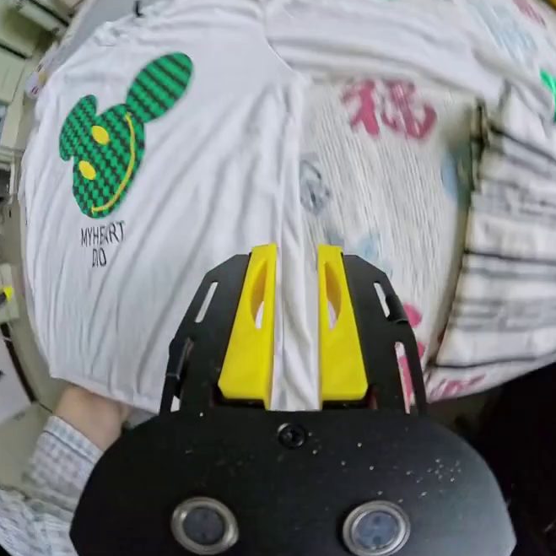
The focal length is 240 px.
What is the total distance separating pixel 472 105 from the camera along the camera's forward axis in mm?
182

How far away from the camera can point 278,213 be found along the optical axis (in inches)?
9.92

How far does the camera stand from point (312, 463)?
43 millimetres

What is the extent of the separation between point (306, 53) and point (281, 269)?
278mm

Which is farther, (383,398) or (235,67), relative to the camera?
(235,67)

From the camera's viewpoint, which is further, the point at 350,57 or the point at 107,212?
the point at 107,212

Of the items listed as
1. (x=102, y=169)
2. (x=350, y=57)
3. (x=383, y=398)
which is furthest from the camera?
(x=102, y=169)

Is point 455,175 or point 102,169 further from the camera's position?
point 102,169

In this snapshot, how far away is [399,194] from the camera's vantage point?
0.748 feet

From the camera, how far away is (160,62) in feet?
0.774

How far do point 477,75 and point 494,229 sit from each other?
0.218 meters

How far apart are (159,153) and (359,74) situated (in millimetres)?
270

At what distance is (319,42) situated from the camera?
0.210 metres

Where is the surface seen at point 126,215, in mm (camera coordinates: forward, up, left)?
(285, 80, 210)

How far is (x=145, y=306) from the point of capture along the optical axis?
0.302 metres

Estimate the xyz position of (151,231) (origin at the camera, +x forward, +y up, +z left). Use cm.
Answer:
(28.2, 5.7, 16.4)

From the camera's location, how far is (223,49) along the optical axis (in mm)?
220

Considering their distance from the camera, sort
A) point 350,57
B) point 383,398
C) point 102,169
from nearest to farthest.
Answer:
1. point 383,398
2. point 350,57
3. point 102,169

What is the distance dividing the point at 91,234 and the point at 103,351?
190 mm

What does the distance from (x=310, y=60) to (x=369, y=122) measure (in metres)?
0.117

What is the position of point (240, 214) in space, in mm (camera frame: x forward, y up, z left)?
(259, 70, 42)

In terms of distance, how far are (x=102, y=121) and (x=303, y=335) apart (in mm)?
440

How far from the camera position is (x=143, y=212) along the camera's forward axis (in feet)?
0.915
